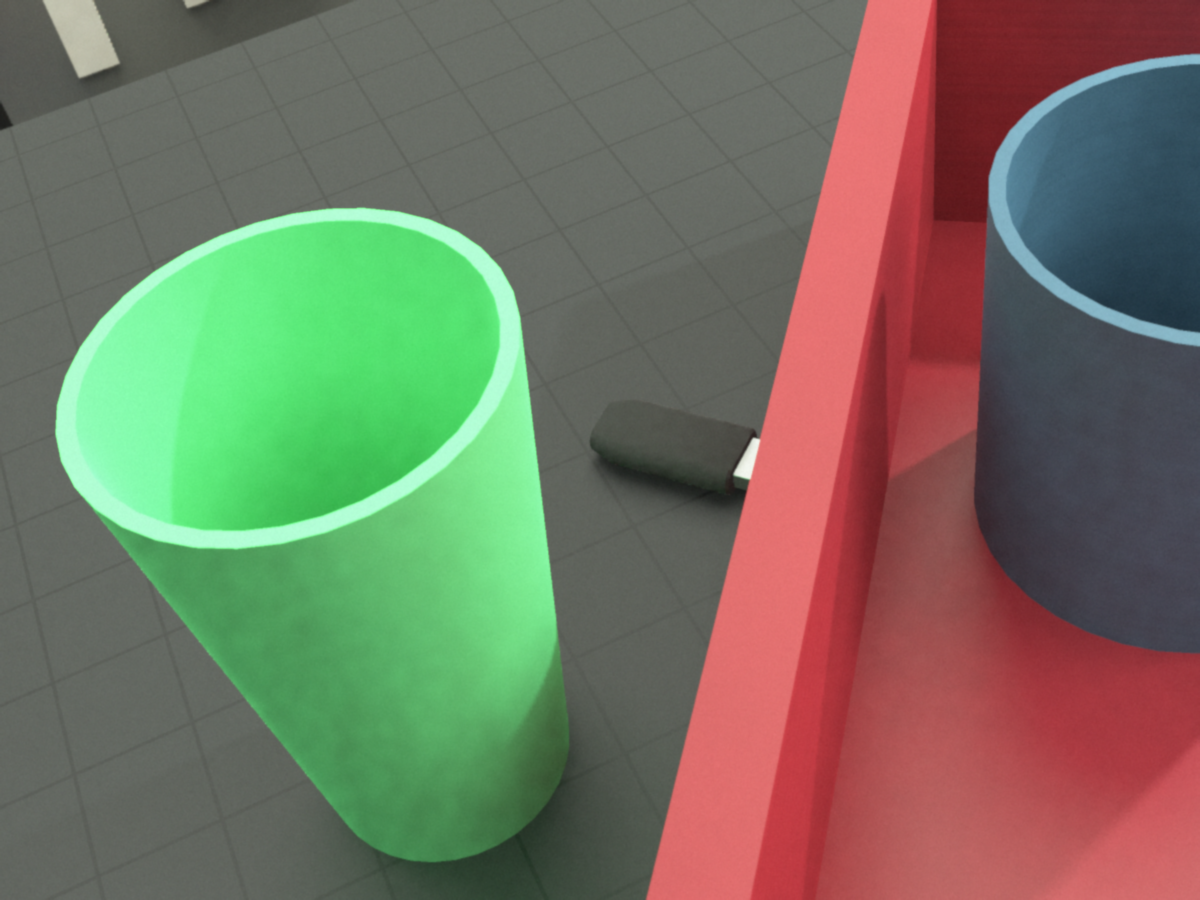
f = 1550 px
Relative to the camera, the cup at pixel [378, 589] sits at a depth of 8.9 inches.
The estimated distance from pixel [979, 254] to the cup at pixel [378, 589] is 8.6 inches.
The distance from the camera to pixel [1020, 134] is 11.3 inches.
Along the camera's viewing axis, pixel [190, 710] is 13.2 inches out.
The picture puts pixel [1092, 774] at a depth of 11.5 inches.
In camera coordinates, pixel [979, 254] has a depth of 15.4 inches.
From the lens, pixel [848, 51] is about 18.2 inches away.
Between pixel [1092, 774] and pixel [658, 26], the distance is 11.1 inches.
